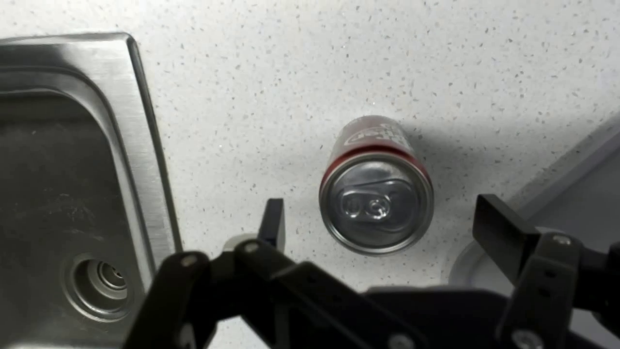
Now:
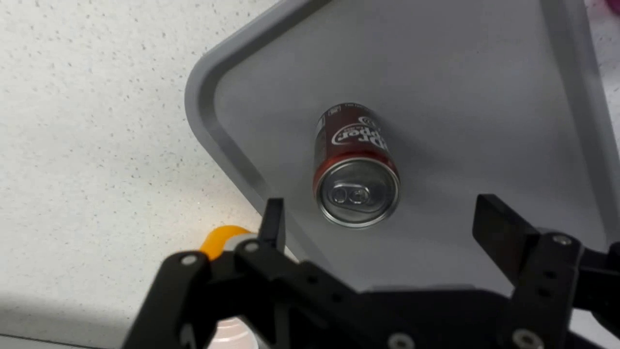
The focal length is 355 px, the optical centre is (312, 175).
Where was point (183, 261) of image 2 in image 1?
on the gripper
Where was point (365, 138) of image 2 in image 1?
moved
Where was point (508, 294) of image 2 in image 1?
on the gripper
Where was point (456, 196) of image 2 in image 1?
out of view
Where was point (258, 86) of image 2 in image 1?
hidden
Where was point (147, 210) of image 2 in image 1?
out of view
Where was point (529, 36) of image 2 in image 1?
out of view
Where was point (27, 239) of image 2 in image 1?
out of view
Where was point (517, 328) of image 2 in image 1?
on the gripper
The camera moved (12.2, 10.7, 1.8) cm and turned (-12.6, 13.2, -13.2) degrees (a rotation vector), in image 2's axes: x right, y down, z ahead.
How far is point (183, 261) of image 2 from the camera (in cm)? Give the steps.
Same point in image 1: it moves with the camera, so can't triangulate
Estimated depth ≈ 10.6 cm
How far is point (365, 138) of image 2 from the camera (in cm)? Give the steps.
Same point in image 1: it moved, so can't triangulate
Estimated depth ≈ 23.9 cm
